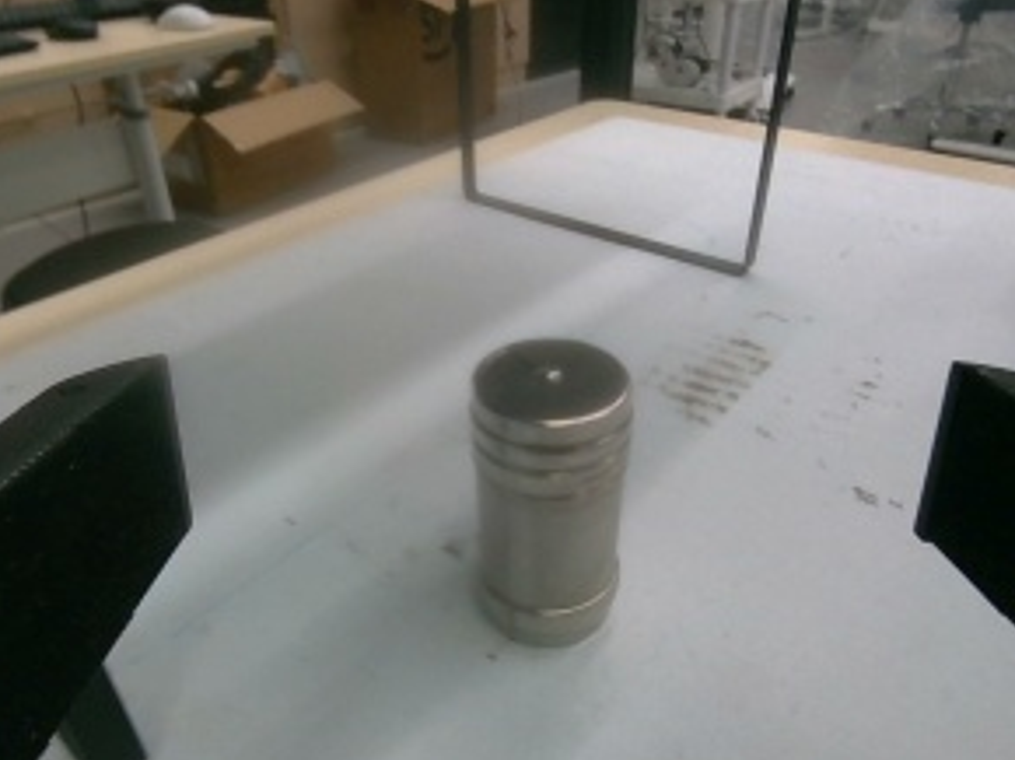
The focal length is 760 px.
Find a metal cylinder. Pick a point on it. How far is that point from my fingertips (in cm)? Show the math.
Where the fingertips would meet: at (538, 409), depth: about 11.4 cm
Metal cylinder: at (554, 485), depth: about 18.2 cm
Ahead = object depth - fingertip depth = 18.2 - 11.4 = 6.8 cm
Right of the fingertips: about 1.0 cm
Down from the fingertips: about 2.3 cm
Straight-line distance = sqrt(ahead^2 + right^2 + down^2) = sqrt(6.8^2 + 1.0^2 + 2.3^2) = 7.2 cm
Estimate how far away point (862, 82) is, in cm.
269.2
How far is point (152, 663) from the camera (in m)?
0.21
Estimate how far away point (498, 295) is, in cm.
39.8
